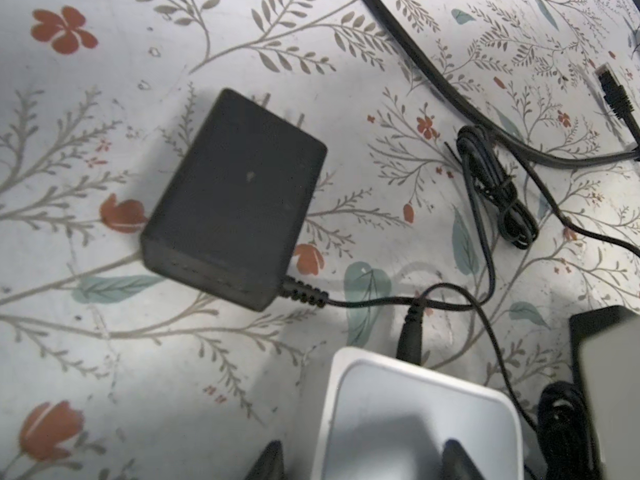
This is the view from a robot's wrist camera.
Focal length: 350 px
Prompt: If you cut the photo vertically between the black power adapter @ (236, 199) and the white switch @ (403, 393), would the white switch @ (403, 393) be on the left-hand piece?
Response: No

Prompt: Which side of the white switch @ (403, 393), left or right in the camera view, faces away from the black power adapter @ (236, 199)?
Response: Right

